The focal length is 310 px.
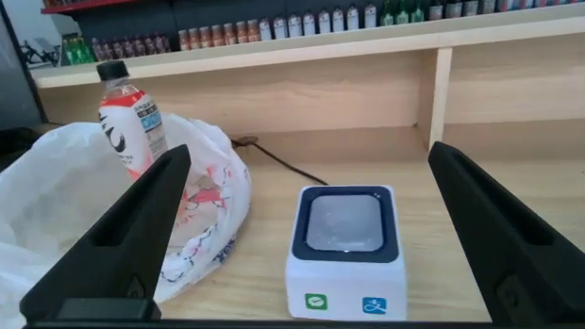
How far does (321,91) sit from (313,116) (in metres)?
0.053

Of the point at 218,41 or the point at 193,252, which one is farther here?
the point at 218,41

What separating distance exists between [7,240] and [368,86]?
55.3 centimetres

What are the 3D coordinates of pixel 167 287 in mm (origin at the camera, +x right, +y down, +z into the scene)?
(-121, 119, 297)

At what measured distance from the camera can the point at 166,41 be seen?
6.359 feet

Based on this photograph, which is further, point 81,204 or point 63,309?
point 81,204

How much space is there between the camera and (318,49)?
0.457m

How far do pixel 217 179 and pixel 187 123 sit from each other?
0.328 feet

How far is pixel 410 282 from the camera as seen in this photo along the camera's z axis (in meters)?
0.295

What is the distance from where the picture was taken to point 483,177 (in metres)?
0.097

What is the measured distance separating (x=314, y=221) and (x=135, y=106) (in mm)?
249

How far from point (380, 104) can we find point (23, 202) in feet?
1.820

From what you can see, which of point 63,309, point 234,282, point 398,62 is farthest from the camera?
point 398,62

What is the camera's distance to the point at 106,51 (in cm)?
196.5

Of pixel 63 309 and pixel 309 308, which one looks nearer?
pixel 63 309

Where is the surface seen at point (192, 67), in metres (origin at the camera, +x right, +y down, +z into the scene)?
(-0.164, -0.159, 0.502)

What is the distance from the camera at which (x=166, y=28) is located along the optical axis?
2032 mm

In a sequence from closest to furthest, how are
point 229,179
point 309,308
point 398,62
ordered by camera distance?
point 309,308 < point 229,179 < point 398,62

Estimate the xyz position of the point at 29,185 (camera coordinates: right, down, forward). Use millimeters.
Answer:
(-321, 25, 372)

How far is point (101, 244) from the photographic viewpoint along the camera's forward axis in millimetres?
77

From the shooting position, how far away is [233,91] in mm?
626

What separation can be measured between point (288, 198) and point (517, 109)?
0.423 metres

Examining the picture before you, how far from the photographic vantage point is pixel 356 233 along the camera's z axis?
27.6 cm
